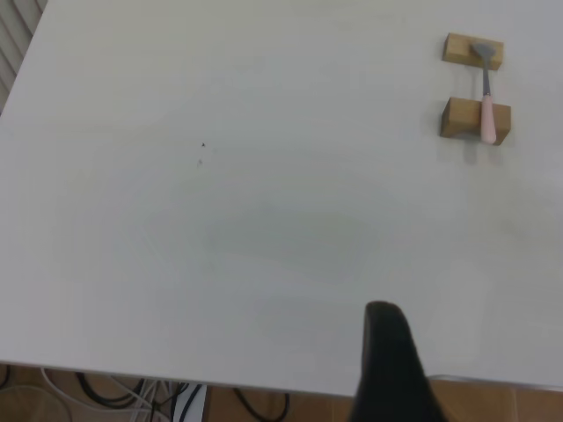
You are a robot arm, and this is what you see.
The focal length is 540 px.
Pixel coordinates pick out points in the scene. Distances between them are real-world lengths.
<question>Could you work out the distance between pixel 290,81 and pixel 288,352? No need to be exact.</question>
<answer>29 centimetres</answer>
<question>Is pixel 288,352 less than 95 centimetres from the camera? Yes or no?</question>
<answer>Yes</answer>
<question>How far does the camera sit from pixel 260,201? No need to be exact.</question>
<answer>52 centimetres</answer>
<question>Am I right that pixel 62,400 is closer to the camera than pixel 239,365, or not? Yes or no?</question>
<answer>No</answer>
